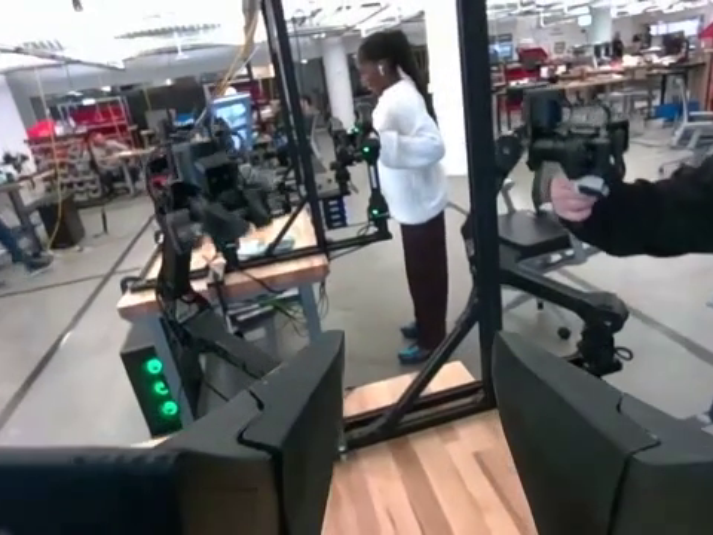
quick q: the point at (164, 388) farther from cam than the point at (302, 434)? Return a boolean.
Answer:
true
Camera distance of the point at (232, 195)?
Answer:
Somewhere near 0.7 metres.
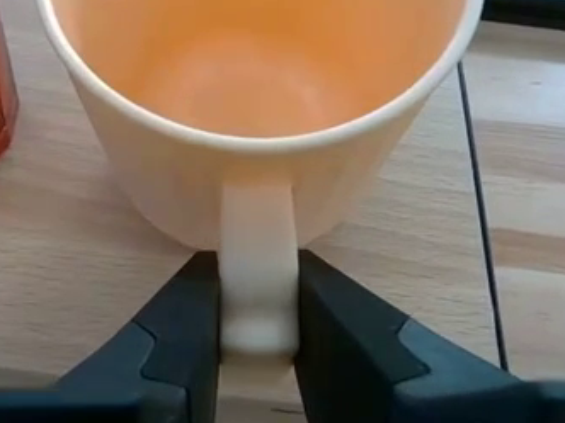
quick q: the point at (157, 364) farther from cam than the point at (101, 48)? Return a boolean.
Answer:
false
Camera distance of the point at (453, 291)?
Answer:
Somewhere near 0.2 metres.
